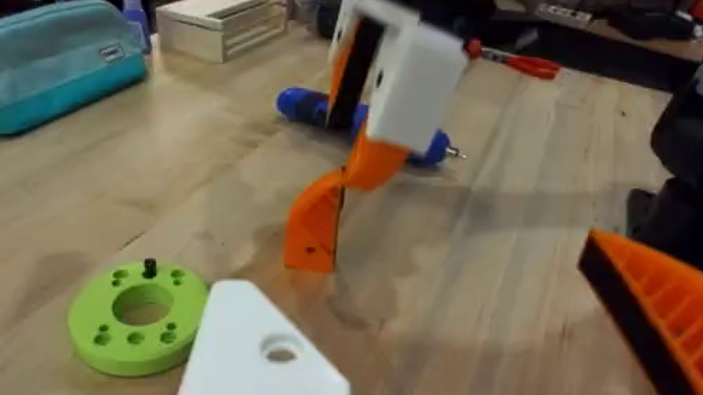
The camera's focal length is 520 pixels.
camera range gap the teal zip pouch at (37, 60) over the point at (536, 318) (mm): 148
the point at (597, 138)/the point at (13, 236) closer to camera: point at (13, 236)
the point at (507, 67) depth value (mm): 882
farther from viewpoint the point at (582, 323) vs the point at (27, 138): point at (27, 138)
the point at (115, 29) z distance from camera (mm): 640
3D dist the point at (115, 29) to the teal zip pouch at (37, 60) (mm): 118
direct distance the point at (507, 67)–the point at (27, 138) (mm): 707
